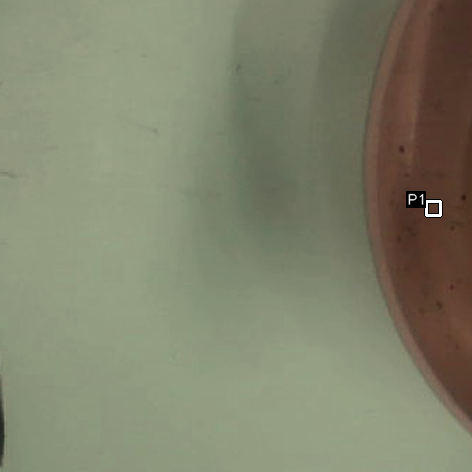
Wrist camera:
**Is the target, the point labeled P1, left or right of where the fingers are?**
Right.

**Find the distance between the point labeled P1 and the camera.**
0.211 meters.

